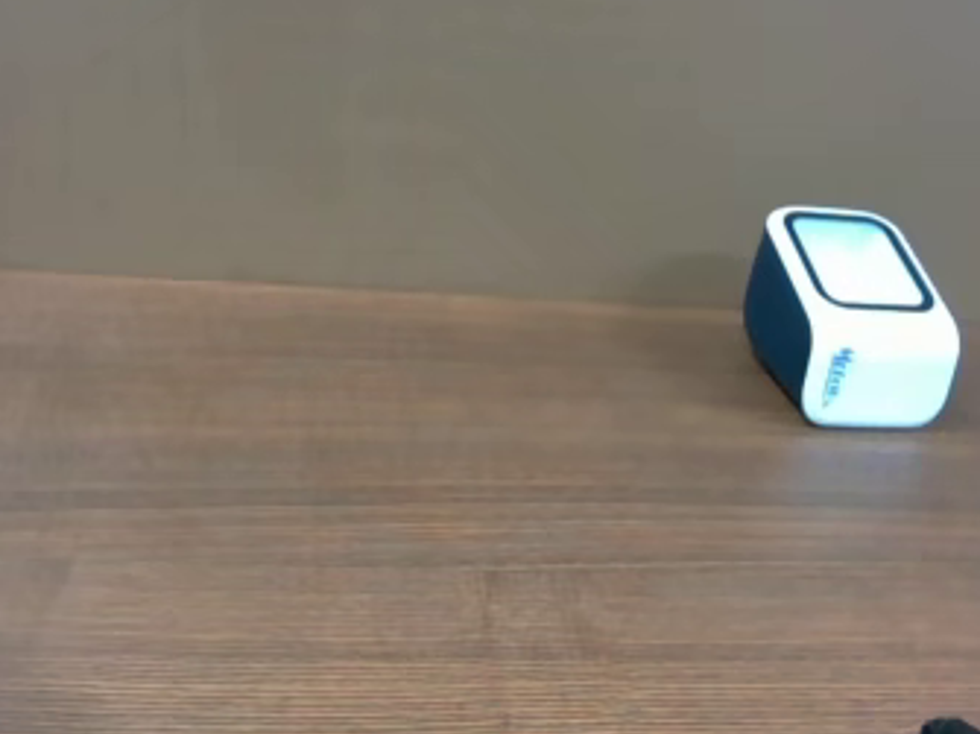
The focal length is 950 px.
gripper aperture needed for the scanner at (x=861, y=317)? 11.6 cm
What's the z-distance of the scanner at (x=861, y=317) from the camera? 50.7 cm
